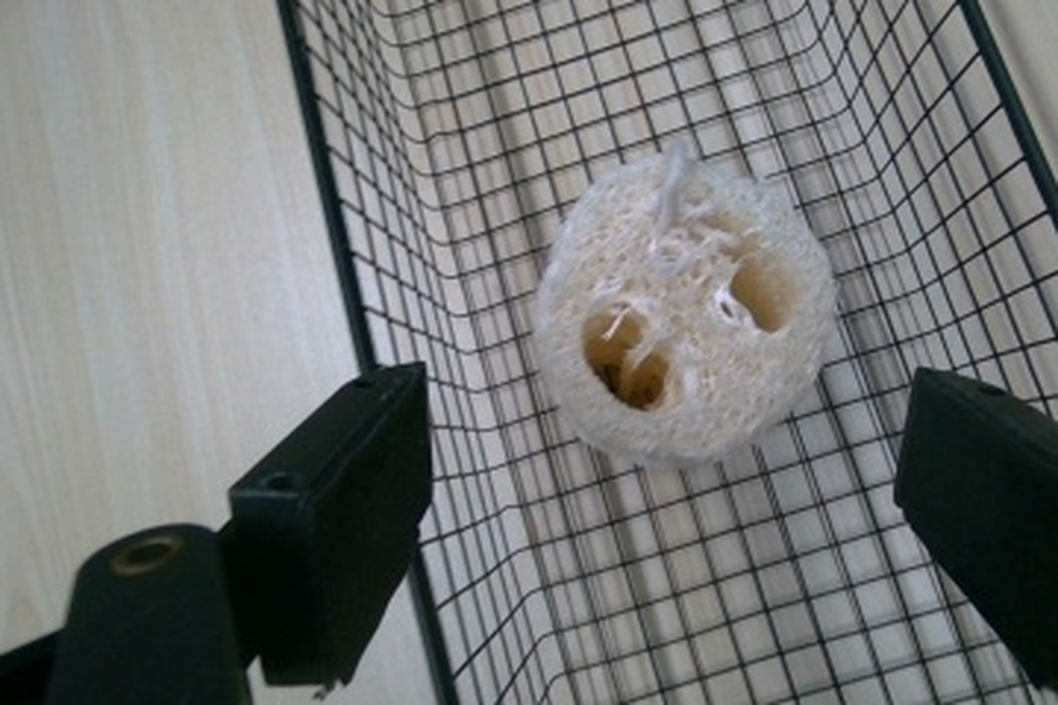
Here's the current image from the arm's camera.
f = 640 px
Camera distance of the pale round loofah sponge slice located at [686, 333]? Approximately 0.129 m.
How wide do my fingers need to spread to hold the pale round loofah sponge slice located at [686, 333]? Approximately 0.060 m.
